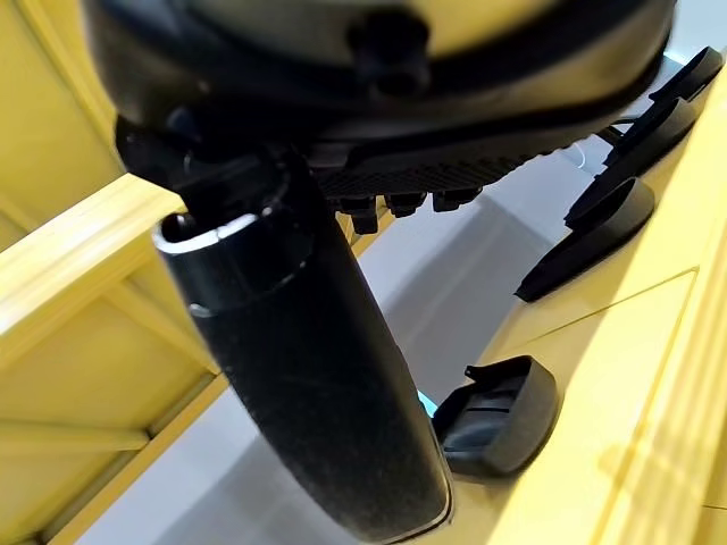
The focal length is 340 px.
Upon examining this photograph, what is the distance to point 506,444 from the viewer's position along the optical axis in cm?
29.5

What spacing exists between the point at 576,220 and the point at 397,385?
26.07 inches

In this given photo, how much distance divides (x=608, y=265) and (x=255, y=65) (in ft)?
1.77

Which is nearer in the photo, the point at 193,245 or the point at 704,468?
the point at 193,245

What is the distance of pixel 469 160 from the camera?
0.07m

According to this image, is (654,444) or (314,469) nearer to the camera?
(314,469)

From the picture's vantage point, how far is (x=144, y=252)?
25.4 centimetres

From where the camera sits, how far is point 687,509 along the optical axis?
0.20 meters

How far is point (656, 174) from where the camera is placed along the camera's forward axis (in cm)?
55.3

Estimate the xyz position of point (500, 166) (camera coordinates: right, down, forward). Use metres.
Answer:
(0.029, -0.024, 0.072)

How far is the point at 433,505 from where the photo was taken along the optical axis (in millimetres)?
80

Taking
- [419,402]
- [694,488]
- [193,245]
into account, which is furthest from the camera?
[694,488]

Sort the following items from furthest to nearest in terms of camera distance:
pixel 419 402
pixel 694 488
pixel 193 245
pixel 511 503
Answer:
pixel 511 503 > pixel 694 488 > pixel 419 402 > pixel 193 245

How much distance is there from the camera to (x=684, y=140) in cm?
53.9

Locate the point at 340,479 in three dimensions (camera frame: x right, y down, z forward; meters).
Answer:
(-0.004, 0.040, 0.069)

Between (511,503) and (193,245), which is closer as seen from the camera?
(193,245)

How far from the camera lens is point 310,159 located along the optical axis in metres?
0.06

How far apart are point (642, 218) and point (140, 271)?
57.3 centimetres

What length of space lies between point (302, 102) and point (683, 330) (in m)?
0.33

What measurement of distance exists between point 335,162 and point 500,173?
3.8 centimetres

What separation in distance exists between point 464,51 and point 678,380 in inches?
11.71

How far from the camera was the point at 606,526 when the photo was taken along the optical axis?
20.0 centimetres

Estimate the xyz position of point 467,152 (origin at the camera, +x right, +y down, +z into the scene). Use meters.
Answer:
(0.020, -0.024, 0.065)
